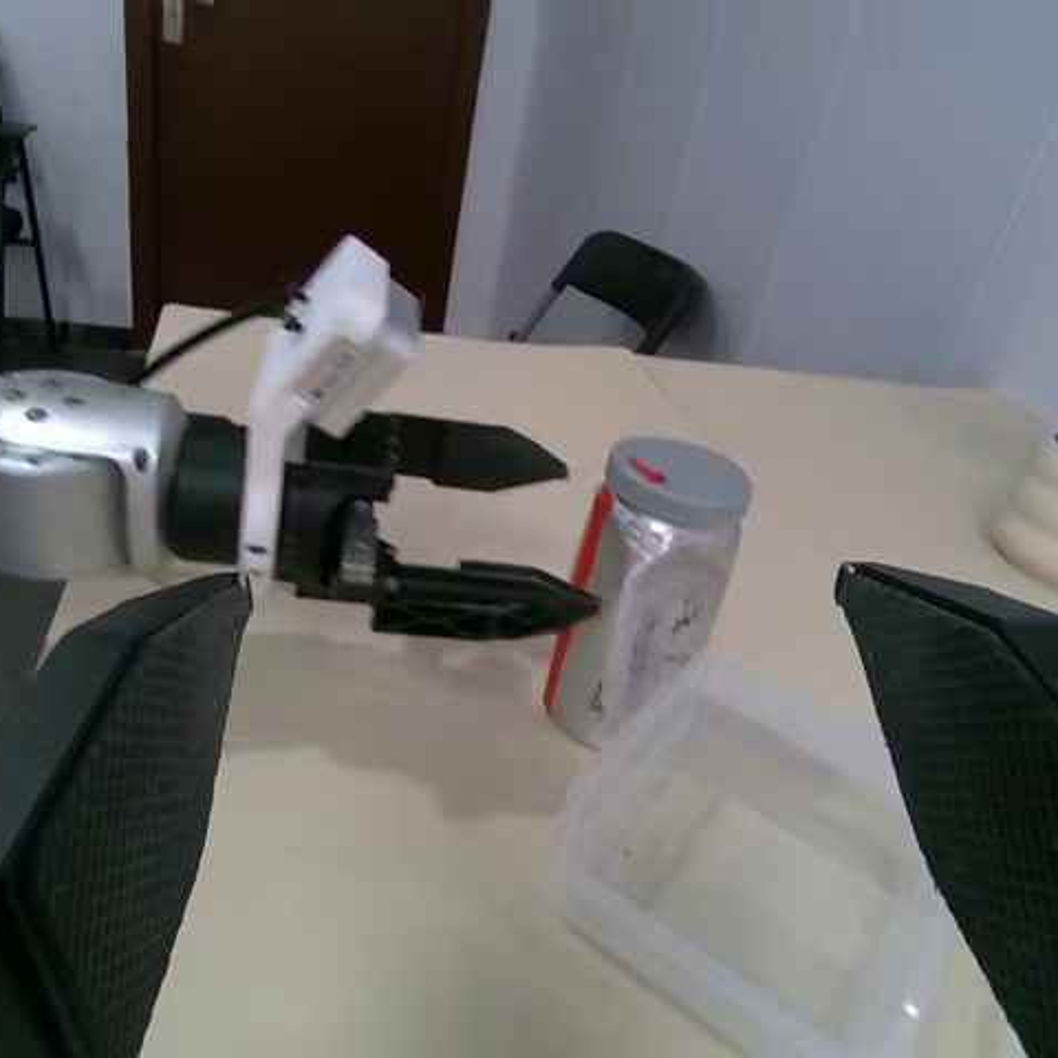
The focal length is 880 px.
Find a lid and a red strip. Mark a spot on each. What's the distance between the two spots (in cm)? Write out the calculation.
Lid: at (684, 483), depth ≈ 30.3 cm
Red strip: at (607, 497), depth ≈ 30.9 cm
Offset in the image plane ≈ 2.6 cm
Depth offset = 30.9 - 30.3 = 0.6 cm
Distance = √(offset in the image plane² + depth offset²) = √(2.6² + 0.6²) = 2.7 cm
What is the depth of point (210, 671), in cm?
8.9
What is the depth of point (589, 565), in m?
0.315
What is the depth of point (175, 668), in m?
0.079
